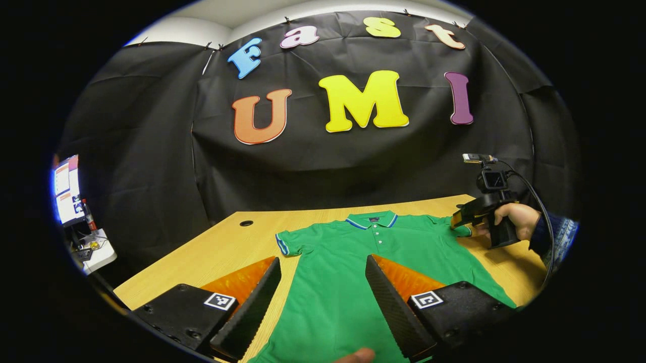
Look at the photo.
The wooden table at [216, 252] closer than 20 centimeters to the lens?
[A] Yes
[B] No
[B]
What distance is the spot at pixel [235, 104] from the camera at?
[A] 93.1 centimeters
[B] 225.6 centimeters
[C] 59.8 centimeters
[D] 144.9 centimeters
[C]
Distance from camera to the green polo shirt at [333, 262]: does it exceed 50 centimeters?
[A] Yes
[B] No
[B]
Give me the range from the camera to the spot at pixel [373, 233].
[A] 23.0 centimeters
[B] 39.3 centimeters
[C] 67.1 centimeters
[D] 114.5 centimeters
[B]
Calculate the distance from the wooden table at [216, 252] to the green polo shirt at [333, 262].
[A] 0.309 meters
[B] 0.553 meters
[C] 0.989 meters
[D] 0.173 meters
[A]
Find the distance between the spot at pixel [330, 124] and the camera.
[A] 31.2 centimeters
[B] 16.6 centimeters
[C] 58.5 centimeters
[C]
